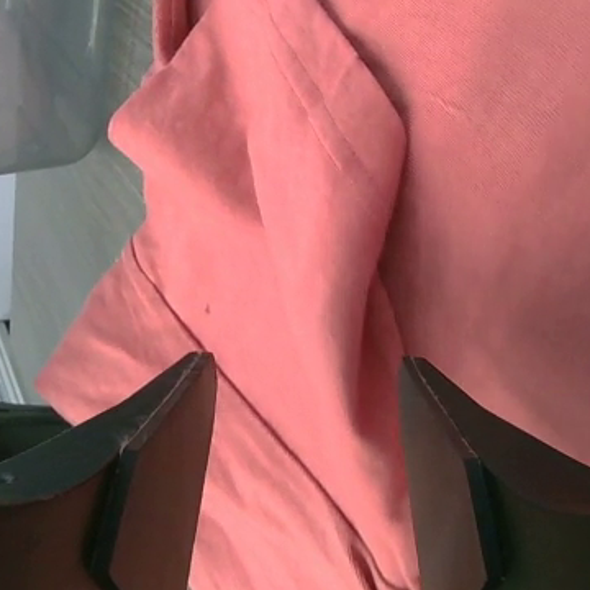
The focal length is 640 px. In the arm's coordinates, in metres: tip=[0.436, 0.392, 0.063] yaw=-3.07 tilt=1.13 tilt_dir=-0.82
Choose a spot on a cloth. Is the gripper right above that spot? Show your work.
Cloth: pixel (313, 272)
Spot straight below the gripper: (354, 357)
Offset right in the image ~ -0.011 m
Offset up in the image ~ 0.021 m
Image right, in the arm's axes = (cos(yaw), sin(yaw)) = (cos(-3.07), sin(-3.07)) = (-0.997, -0.072)
Image up, in the arm's axes = (-sin(yaw), cos(yaw)) = (0.072, -0.997)
Move = offset right * image right + offset up * image up = -0.011 * (-0.997, -0.072) + 0.021 * (0.072, -0.997) = (0.012, -0.020) m
New position = tip + move = (0.436, 0.392) + (0.012, -0.020) = (0.448, 0.372) m
Distance to move = sqrt(0.012**2 + (-0.020)**2) = 0.023 m
Lined up (within 0.02 m)? 0.023 >= 0.02, so no
